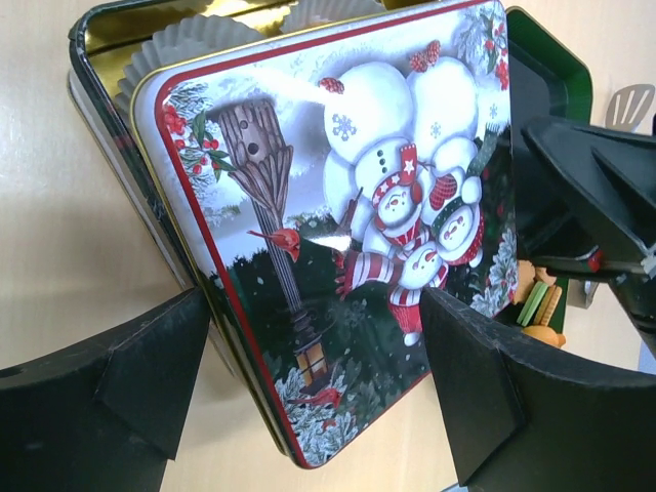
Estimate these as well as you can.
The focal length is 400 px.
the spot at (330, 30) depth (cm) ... 13.1
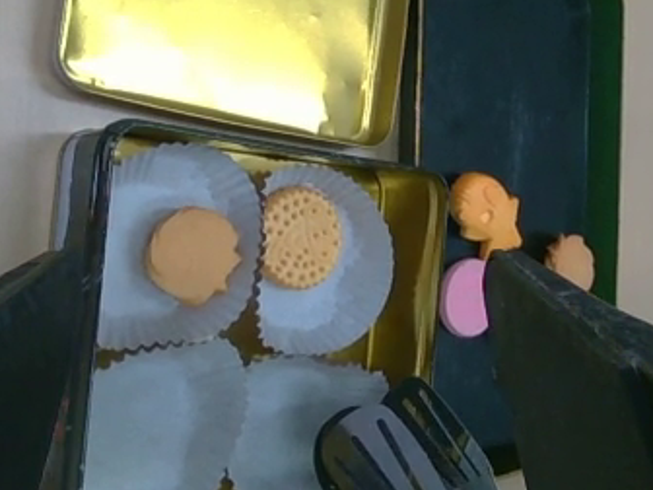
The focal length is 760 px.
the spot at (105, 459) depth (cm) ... 31.9
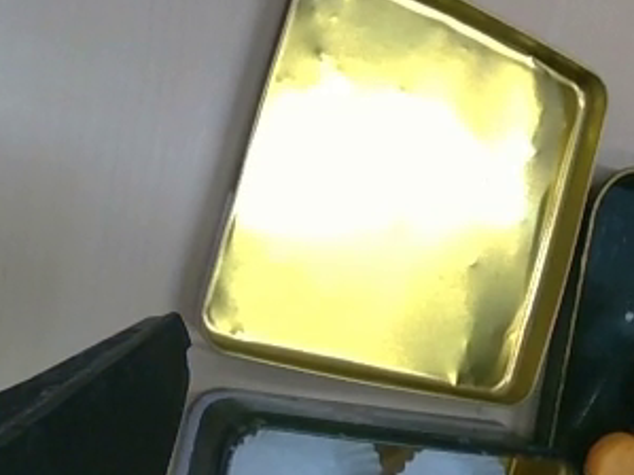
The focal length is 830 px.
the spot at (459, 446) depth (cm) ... 34.9
